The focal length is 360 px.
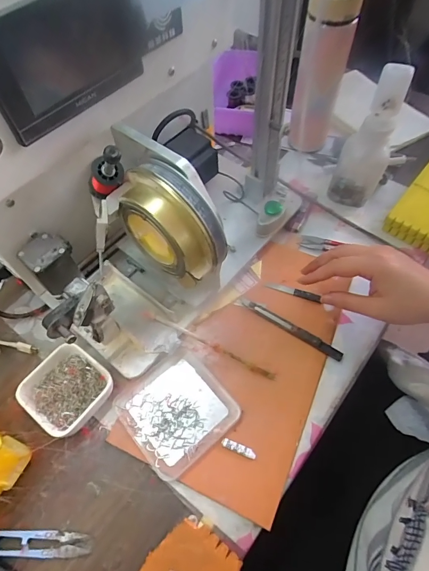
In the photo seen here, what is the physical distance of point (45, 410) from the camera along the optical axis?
393 millimetres

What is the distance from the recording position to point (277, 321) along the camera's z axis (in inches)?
17.80

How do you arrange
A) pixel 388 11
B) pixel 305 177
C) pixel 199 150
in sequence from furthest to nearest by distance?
pixel 388 11, pixel 305 177, pixel 199 150

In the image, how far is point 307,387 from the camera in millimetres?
412

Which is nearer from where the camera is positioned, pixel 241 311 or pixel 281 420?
pixel 281 420

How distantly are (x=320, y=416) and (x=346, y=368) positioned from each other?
6.5 cm

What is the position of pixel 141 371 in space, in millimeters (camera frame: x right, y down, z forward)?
(-82, 97, 408)

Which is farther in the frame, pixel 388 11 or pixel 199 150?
pixel 388 11

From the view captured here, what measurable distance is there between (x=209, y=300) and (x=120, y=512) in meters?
0.246

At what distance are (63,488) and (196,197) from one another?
321 mm

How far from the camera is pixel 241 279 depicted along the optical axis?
48.4cm

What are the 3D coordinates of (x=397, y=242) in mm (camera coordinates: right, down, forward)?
(259, -61, 513)

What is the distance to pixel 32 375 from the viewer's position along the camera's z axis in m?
0.404

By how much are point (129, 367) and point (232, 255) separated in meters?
0.197

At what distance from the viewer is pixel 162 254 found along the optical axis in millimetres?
361

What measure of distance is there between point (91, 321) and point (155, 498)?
19.0 centimetres

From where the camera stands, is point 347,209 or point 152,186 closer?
point 152,186

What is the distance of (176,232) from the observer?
319mm

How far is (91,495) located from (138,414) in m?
0.087

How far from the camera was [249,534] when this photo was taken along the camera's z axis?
0.344 m

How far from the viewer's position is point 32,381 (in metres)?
0.402

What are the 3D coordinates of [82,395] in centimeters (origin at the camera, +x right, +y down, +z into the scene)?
(-14.7, 12.2, 40.1)

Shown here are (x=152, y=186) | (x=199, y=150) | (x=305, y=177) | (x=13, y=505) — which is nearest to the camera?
(x=152, y=186)
